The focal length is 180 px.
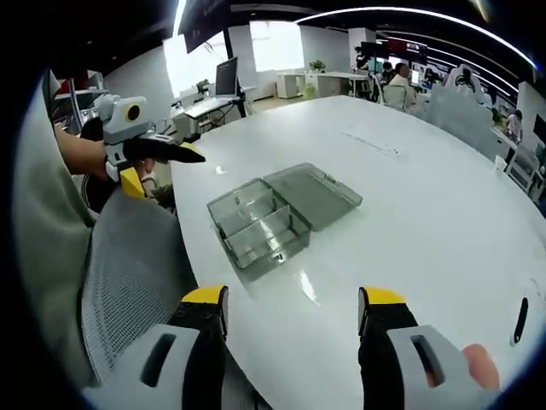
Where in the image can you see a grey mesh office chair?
[128, 273]

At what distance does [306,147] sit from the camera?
1.705 ft

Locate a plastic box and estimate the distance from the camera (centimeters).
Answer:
(260, 226), 26.8 centimeters

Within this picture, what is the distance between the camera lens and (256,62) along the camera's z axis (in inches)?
138.85

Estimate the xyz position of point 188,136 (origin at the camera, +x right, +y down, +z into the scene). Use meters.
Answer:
(-0.477, -0.342, 0.719)

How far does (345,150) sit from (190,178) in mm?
467

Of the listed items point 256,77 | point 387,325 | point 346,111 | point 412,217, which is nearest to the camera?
point 387,325

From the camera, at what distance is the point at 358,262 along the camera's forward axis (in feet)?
0.820

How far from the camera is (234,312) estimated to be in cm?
21.5

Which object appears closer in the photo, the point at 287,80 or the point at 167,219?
the point at 167,219

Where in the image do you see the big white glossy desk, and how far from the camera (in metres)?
[409,205], 0.315 metres

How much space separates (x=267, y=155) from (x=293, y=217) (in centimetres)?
28.3

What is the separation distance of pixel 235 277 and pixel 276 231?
0.102m

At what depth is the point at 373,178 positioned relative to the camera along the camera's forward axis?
387 millimetres

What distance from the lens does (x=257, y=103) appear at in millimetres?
4193

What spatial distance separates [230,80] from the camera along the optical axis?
769 millimetres

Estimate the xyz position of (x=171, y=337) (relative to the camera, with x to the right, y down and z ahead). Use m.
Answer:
(-0.048, 0.054, 0.047)

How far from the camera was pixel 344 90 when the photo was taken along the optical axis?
3.689 m

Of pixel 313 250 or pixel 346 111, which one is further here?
pixel 346 111

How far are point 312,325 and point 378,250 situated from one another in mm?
154
